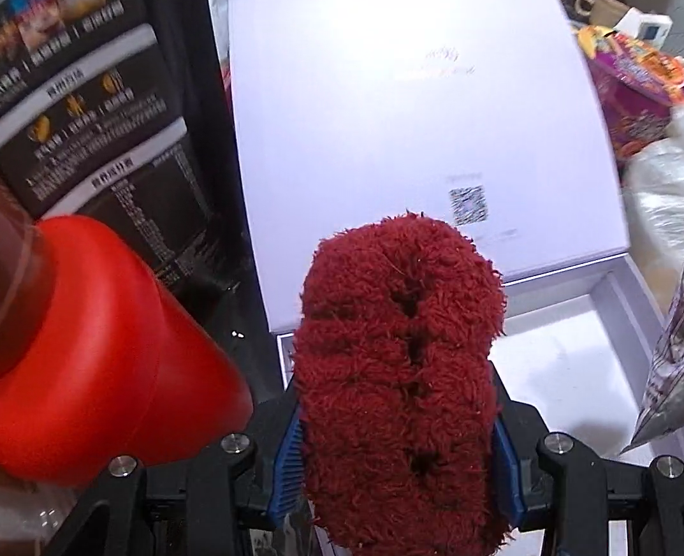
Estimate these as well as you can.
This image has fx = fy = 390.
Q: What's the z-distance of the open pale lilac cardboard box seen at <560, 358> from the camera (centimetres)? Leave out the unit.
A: 22.5
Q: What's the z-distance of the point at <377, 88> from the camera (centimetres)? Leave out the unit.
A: 18.7
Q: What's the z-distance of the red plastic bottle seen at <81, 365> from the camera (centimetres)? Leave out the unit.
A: 9.4
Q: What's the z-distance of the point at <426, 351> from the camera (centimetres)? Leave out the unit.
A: 8.8
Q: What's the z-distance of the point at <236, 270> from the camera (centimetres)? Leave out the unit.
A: 26.4
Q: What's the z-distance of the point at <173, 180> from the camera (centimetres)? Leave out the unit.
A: 17.5
